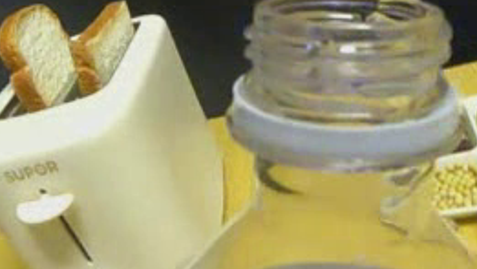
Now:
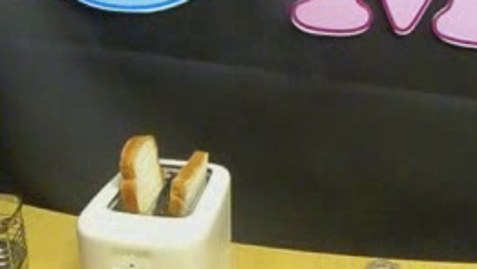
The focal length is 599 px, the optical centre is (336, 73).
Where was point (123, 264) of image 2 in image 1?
[30, 193]
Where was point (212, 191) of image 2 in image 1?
[138, 49]
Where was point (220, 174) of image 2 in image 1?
[151, 26]
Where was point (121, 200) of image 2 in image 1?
[20, 103]
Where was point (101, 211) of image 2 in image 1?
out of view
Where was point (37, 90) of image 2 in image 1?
out of view
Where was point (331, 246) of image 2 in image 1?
hidden
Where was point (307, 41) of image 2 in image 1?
out of view
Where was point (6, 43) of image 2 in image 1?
out of view
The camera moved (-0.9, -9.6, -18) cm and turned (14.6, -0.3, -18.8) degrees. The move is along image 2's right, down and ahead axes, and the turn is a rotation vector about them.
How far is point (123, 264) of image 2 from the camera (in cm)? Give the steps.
In image 1: (30, 193)
Lens distortion: too large to triangulate
Depth by eye ~ 44.7 cm
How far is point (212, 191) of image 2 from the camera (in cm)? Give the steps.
In image 1: (138, 49)
Lens distortion: too large to triangulate
Depth by eye ~ 56.8 cm
